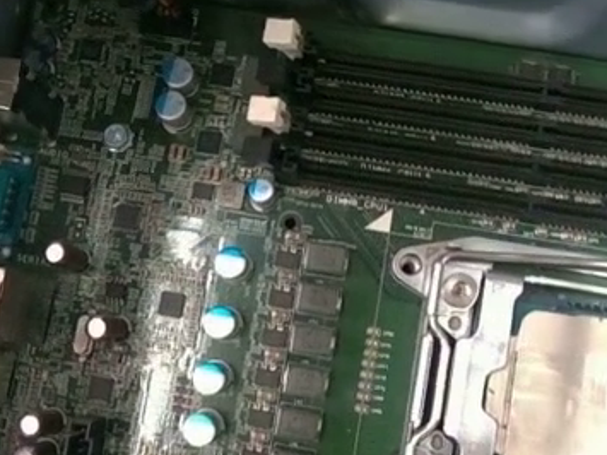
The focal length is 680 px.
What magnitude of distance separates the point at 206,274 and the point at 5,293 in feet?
0.159

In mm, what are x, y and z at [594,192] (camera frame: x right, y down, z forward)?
(75, -9, 174)

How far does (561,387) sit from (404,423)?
3.9cm

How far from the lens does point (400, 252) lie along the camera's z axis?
0.174m

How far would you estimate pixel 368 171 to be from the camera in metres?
0.178

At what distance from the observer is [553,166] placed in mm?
174

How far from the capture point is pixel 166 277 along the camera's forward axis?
0.179 meters

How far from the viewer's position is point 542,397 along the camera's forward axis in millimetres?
161

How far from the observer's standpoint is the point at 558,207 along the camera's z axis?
17.3 centimetres

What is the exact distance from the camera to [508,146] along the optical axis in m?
0.178

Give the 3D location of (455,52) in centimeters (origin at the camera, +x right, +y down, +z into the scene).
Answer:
(4.1, -4.7, 18.5)

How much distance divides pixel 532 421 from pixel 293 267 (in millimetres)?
70

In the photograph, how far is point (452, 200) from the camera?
0.580 ft

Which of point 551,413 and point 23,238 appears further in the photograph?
point 23,238

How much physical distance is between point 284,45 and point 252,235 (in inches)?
1.92
